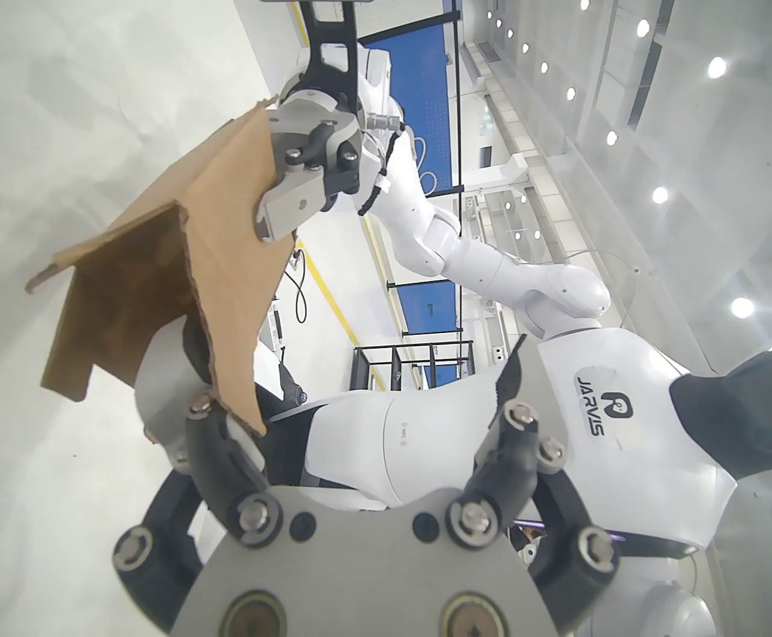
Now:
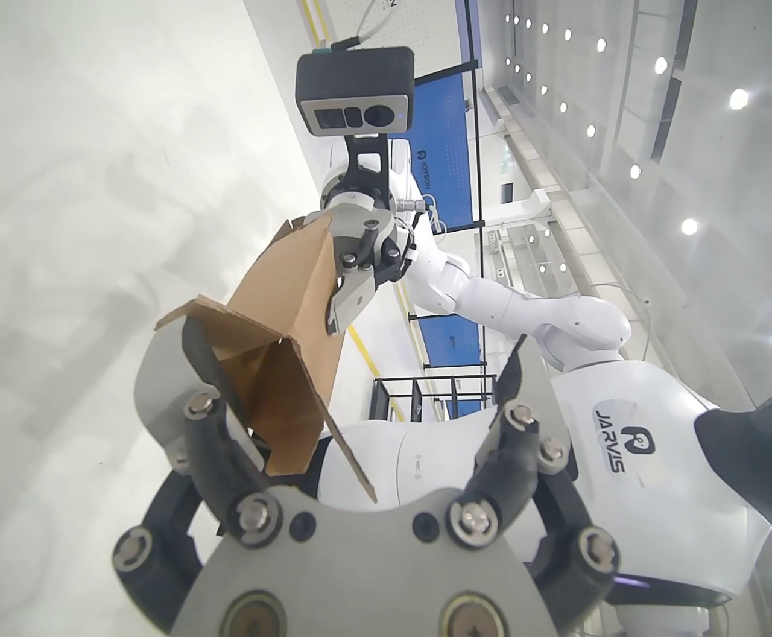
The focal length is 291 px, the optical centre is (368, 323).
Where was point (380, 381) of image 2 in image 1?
[360, 350]
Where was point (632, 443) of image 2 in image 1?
[611, 407]
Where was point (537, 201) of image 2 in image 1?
[514, 166]
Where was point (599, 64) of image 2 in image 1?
[581, 23]
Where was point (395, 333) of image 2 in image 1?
[374, 301]
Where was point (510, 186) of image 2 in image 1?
[489, 149]
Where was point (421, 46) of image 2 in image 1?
out of view
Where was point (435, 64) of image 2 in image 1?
[416, 14]
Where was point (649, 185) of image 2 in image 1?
[624, 152]
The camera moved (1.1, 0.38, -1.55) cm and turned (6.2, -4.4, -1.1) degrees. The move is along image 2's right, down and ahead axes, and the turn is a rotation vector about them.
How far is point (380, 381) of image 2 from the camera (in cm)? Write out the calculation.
In image 1: (360, 350)
Lens distortion: small
Without the rotation = (360, 350) rotated by (-6.2, 4.4, 1.1) degrees = (382, 382)
Parallax in x = 382 - 380 = 2 px, too small to triangulate
Depth ≈ 277.2 cm
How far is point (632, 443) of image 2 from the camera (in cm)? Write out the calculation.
In image 1: (611, 407)
Lens distortion: too large to triangulate
Depth ≈ 30.3 cm
